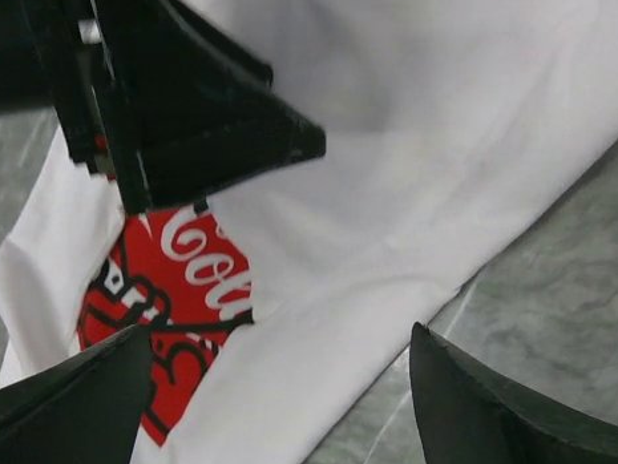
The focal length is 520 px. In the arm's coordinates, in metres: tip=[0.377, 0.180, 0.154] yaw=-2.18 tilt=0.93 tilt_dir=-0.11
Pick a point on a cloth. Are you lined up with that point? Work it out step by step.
Cloth: pixel (467, 83)
Where the gripper would land if lowered vertically: (436, 288)
Gap right in the picture: about 0.013 m
Gap up in the picture: about 0.099 m
Picture right, in the arm's axes = (cos(yaw), sin(yaw)) = (cos(-2.18), sin(-2.18)) = (-0.572, -0.820)
Picture up, in the arm's axes = (-sin(yaw), cos(yaw)) = (0.820, -0.572)
Move = gap right * picture right + gap up * picture up = 0.013 * (-0.572, -0.820) + 0.099 * (0.820, -0.572) = (0.074, -0.067) m
Goal = tip + move = (0.377, 0.180) + (0.074, -0.067) = (0.451, 0.113) m
Distance to move = sqrt(0.074^2 + (-0.067)^2) = 0.100 m
Lined up (within 0.02 m)? 0.100 >= 0.02, so no
